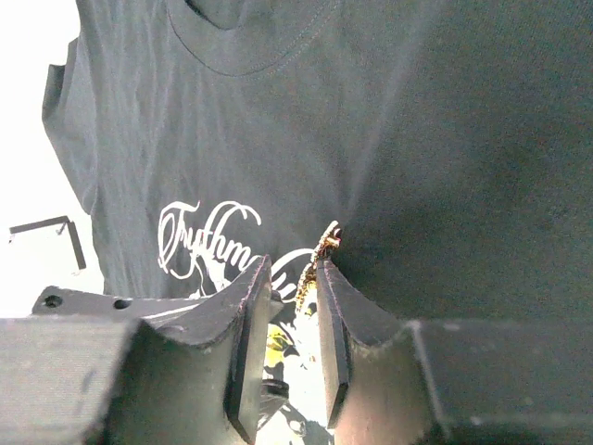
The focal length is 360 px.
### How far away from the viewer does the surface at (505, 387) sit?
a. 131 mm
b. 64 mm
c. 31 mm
c.

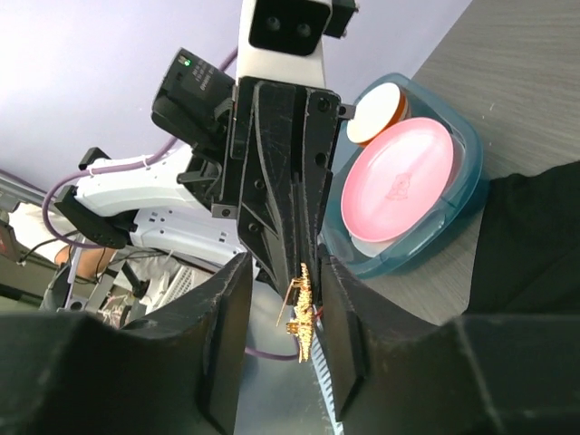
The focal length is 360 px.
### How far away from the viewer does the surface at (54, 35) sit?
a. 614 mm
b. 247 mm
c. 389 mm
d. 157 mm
a.

